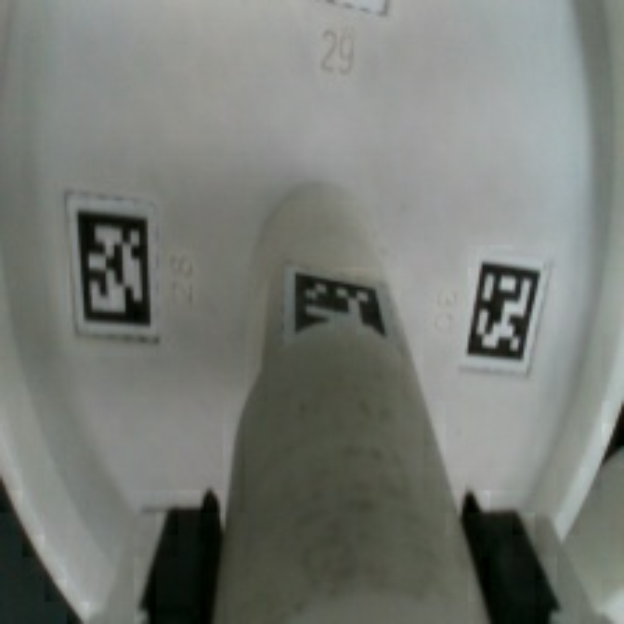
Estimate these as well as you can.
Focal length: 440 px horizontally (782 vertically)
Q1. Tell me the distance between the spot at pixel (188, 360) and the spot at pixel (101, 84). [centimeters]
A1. 5.3 cm.

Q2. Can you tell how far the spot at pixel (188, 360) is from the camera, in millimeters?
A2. 145 mm.

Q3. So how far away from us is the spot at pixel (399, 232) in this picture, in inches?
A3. 5.5 in.

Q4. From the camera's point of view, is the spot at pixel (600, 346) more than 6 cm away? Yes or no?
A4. Yes.

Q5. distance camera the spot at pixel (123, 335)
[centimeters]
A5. 14.1 cm.

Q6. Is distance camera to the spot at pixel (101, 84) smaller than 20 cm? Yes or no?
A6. Yes.

